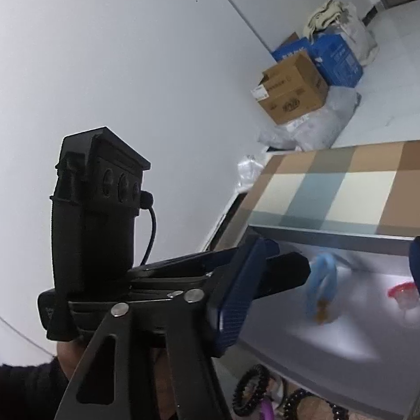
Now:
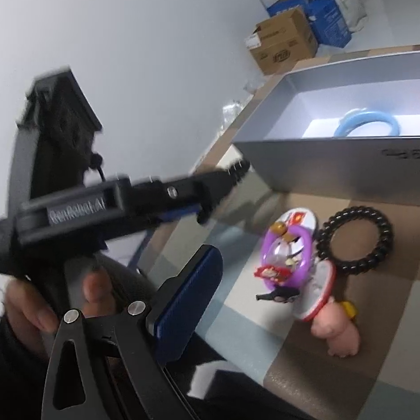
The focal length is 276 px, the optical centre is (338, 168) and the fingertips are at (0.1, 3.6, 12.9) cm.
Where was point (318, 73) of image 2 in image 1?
[281, 233]
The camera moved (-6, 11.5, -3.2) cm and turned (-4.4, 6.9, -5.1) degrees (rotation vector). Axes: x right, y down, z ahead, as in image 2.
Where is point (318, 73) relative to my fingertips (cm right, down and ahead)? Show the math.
In image 1: (281, 233)
Lens distortion: small
With the camera's turn undone = (281, 233) rotated by (4.4, -6.9, 5.1) degrees = (242, 206)
Disparity in y = 206 - 73 = 133 px
Pixels from centre = 206 - 168 = 38 px
Depth = (focal length · move down - pixels from centre · move ahead) / disparity = (276 · 11.5 - 38 · (-3.2)) / 133 = (3174 - (-121.6)) / 133 = 3295.6 / 133 = 24.8 cm
Right of the camera ≈ -1.8 cm
Down from the camera ≈ -8.8 cm
From the fingertips = (right, down, depth) - fingertips = (-1.8, -8.8, 24.8) - (0.1, 3.6, 12.9) = (-1.9, -12.4, 11.9) cm
Between the fingers? no
